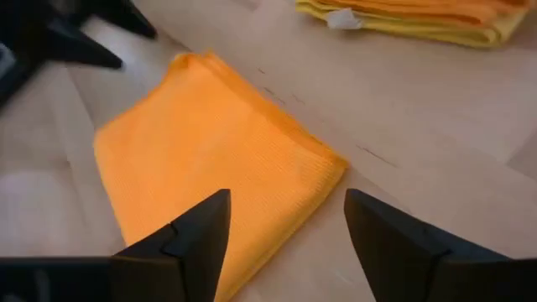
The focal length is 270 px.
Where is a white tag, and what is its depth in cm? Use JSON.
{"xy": [341, 20], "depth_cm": 19.5}
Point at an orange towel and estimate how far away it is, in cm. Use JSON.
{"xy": [204, 138], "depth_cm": 21.0}
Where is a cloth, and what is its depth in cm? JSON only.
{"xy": [487, 36], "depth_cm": 15.1}
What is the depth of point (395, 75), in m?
0.178
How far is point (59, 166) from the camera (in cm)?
30.5
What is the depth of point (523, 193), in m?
0.125
